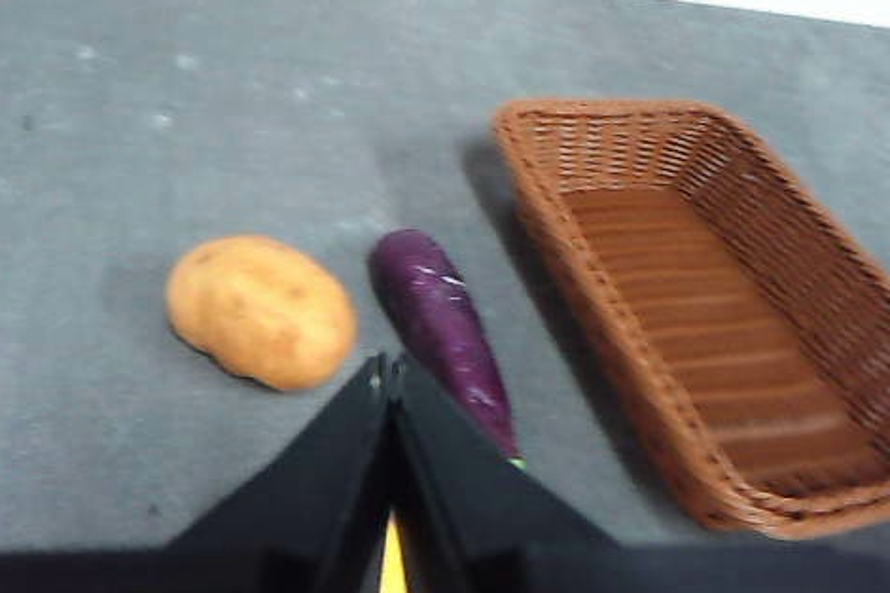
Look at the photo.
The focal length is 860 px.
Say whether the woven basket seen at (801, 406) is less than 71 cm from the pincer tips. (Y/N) Y
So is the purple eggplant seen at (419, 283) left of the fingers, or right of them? right
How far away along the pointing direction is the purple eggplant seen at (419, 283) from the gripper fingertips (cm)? 28.2 cm
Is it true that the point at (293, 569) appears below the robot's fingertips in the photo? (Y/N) Y
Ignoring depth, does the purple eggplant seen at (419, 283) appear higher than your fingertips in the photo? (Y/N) Y
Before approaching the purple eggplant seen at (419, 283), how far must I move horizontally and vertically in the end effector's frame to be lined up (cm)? right 1.5 cm, down 11.8 cm
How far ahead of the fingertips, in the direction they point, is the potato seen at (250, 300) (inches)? 8.9 in
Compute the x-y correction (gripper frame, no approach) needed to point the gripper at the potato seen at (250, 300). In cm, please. left 6.1 cm, down 10.0 cm
